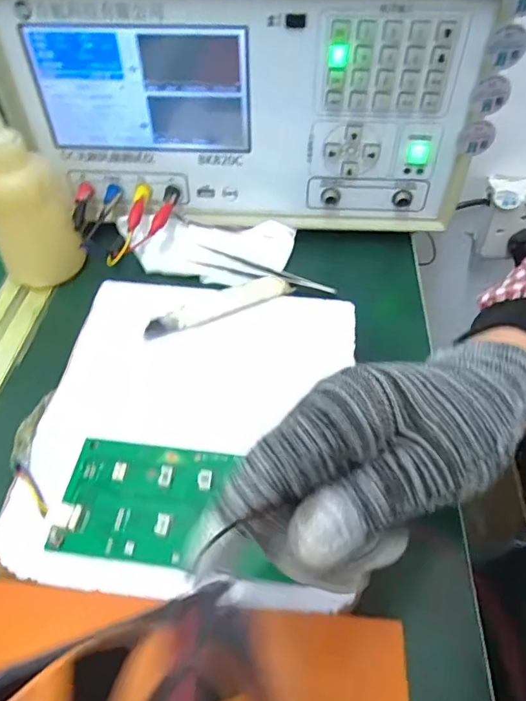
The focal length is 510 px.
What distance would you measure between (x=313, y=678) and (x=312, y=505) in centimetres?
9.9

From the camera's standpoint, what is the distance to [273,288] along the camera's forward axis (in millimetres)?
379

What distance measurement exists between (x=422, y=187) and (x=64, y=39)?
0.945ft

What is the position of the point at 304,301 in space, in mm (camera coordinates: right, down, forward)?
(31, -37, 376)

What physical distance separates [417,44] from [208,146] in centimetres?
16.5

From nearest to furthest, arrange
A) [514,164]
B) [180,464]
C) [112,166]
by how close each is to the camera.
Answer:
[180,464], [112,166], [514,164]

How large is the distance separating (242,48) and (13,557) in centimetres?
33.8

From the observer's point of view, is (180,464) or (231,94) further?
(231,94)

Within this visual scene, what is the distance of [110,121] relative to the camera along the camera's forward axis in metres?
0.38

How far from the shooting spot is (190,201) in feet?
1.41

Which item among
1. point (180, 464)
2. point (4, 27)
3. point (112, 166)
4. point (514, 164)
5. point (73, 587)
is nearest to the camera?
point (73, 587)

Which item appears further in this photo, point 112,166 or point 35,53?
point 112,166

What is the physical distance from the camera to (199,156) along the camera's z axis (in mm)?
397

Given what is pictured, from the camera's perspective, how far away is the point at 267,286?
0.38 m

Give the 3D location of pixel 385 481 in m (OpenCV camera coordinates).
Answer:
(0.043, 0.046, 0.183)

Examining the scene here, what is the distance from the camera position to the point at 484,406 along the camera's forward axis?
0.640 feet

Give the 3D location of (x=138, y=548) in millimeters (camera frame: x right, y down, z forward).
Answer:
(-64, 101, 265)

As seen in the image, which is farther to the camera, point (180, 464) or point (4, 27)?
point (4, 27)

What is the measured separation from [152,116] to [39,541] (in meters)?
0.30

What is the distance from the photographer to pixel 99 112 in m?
0.38

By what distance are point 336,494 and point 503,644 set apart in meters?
0.14

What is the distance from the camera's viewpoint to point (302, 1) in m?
0.31

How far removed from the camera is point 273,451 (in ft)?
0.59
